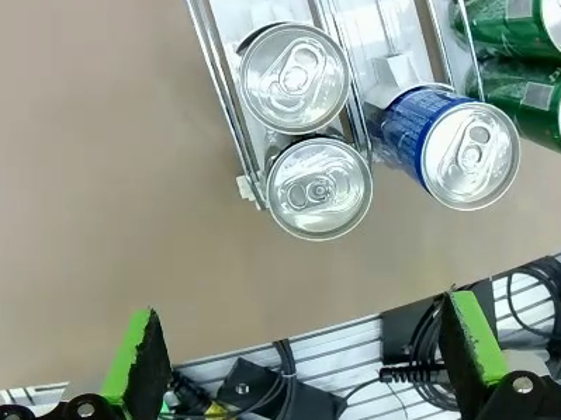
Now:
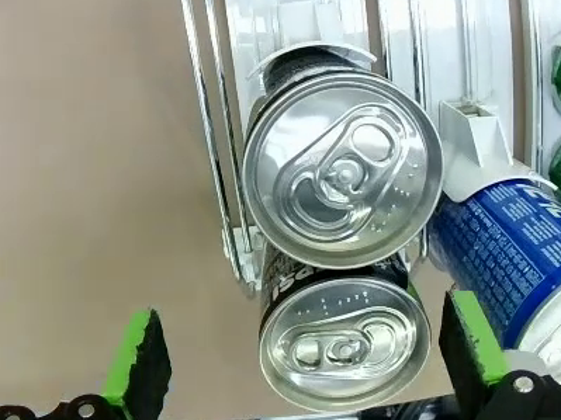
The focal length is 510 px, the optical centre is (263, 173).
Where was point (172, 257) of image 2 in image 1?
[202, 207]
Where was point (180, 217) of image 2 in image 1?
[204, 174]
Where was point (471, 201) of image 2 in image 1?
[393, 105]
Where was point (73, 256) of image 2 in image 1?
[127, 221]
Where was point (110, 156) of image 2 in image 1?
[147, 137]
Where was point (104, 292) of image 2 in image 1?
[154, 246]
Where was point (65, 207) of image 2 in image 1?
[117, 182]
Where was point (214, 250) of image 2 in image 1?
[232, 196]
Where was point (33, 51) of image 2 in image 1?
[80, 71]
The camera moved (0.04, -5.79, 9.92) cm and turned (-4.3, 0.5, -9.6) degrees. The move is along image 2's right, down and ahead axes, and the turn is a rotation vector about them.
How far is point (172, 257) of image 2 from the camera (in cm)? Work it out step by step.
Same point in image 1: (202, 207)
Lens distortion: small
Corrected for the turn = (202, 207) rotated by (4.3, -0.5, 9.6) degrees = (196, 158)
Disparity in y = 158 - 257 = -99 px
Pixels from centre = 158 - 173 = -15 px
Depth = (focal length * move down - pixels from centre * move ahead) / disparity = (510 * (-5.79) - (-15) * 9.92) / (-99) = (-2952.9 - (-148.8)) / (-99) = -2804.1 / (-99) = 28.3 cm
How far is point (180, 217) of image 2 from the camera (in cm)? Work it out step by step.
Same point in image 1: (204, 174)
Lens distortion: small
Corrected for the turn = (204, 174) rotated by (4.3, -0.5, 9.6) degrees = (203, 126)
Disparity in y = 126 - 217 = -91 px
Pixels from centre = 126 - 173 = -47 px
Depth = (focal length * move down - pixels from centre * move ahead) / disparity = (510 * (-5.79) - (-47) * 9.92) / (-91) = (-2952.9 - (-466.24)) / (-91) = -2486.66 / (-91) = 27.3 cm
